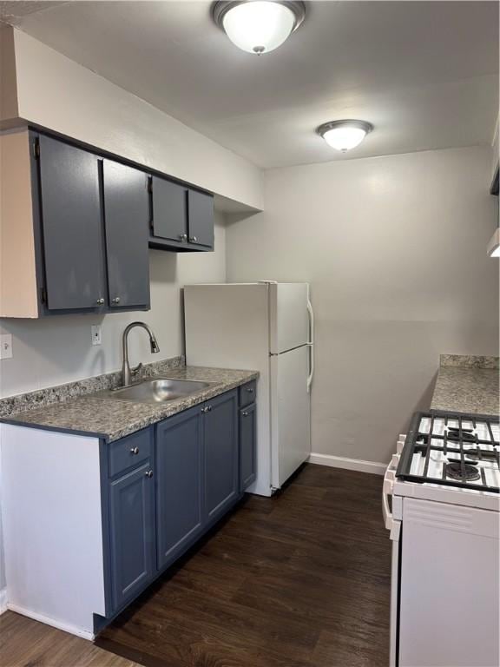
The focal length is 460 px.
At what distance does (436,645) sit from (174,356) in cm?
242

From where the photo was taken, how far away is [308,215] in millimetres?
3770

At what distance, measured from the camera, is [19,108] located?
5.78 ft

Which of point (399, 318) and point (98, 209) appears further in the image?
point (399, 318)

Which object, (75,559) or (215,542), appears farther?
(215,542)

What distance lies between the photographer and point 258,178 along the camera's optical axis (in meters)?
3.81

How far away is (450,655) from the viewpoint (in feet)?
4.59

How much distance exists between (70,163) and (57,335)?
86 centimetres

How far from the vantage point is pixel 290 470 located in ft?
11.5

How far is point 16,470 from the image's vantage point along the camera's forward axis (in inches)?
81.6

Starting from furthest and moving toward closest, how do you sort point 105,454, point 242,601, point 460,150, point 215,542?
point 460,150 > point 215,542 > point 242,601 > point 105,454

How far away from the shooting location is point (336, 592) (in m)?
2.30

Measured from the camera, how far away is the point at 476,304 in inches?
130

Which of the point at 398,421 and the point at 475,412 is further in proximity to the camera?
the point at 398,421

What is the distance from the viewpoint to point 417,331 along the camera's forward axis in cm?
349

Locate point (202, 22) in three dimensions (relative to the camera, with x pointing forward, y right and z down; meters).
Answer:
(1.72, -0.17, -1.15)

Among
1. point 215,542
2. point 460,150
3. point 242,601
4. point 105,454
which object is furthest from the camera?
point 460,150

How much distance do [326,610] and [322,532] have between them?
0.68m

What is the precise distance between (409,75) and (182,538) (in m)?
2.54

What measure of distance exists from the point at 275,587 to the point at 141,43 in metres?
2.55

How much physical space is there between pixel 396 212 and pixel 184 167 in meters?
1.65

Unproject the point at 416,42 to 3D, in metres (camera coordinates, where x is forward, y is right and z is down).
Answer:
(1.86, 0.67, -1.16)

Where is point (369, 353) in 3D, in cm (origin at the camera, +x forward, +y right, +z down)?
(366, 94, 16)
